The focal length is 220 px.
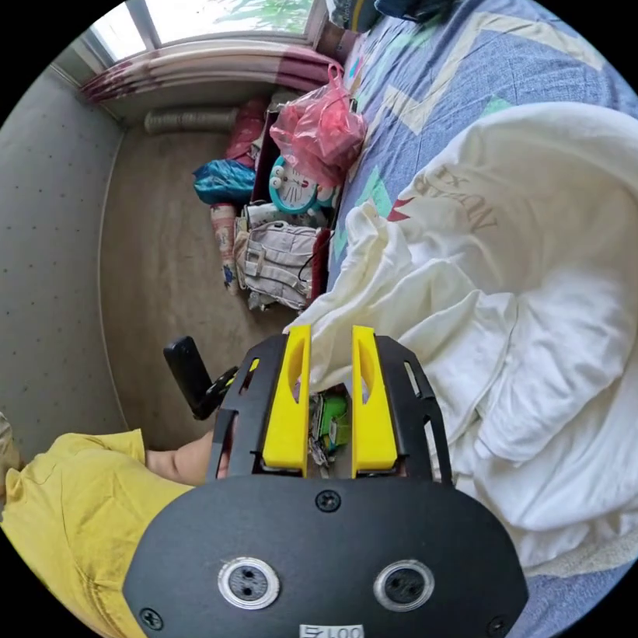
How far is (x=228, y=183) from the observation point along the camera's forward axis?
127.4cm

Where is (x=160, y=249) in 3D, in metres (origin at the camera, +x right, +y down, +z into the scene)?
(-1.625, -0.734, 1.850)

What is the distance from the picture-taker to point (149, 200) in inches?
66.24

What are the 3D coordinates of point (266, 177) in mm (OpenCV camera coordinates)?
(-252, -678, 914)

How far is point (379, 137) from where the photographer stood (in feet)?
1.208

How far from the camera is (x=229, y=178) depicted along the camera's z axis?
4.152ft

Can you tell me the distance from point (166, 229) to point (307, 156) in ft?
6.486

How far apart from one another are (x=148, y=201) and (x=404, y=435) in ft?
8.986

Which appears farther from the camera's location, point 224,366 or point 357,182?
point 224,366

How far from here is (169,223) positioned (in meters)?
1.808

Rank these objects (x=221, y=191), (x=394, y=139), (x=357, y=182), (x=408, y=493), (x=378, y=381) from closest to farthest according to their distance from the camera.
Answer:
(x=408, y=493)
(x=378, y=381)
(x=394, y=139)
(x=357, y=182)
(x=221, y=191)

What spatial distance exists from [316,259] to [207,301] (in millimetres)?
1771

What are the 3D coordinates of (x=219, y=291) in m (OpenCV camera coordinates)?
(-1.023, -0.288, 2.113)

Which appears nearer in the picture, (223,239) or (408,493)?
(408,493)

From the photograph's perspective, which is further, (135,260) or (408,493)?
(135,260)

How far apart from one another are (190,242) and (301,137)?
6.134 feet

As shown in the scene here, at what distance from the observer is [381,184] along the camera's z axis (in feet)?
1.221

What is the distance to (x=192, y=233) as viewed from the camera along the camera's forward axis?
1893 millimetres

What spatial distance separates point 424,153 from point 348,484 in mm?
358

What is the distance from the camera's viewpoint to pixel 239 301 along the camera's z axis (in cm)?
220.6

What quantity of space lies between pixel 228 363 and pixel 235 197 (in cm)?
169.6

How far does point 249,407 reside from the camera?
72mm

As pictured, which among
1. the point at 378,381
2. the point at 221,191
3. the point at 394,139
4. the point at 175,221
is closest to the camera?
the point at 378,381
